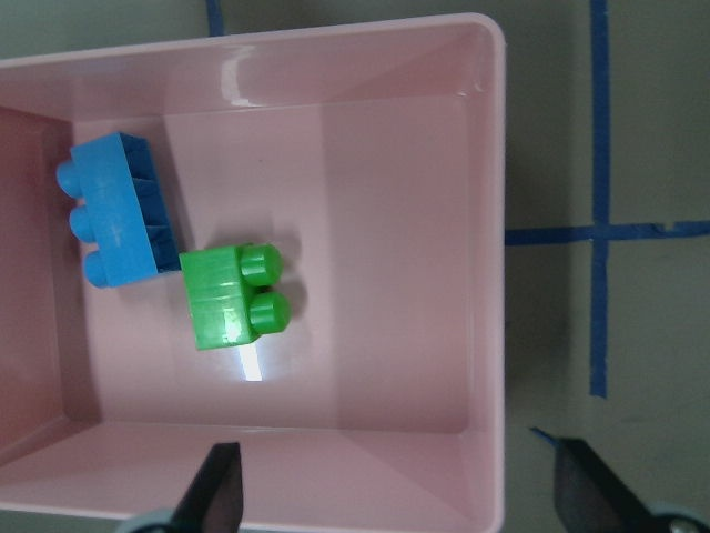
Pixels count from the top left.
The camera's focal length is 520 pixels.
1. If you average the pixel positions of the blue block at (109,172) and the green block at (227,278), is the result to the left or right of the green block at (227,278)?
Left.
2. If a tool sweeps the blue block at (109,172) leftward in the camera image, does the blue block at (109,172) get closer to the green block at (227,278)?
No.
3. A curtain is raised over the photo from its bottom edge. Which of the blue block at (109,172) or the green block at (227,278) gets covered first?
The green block.
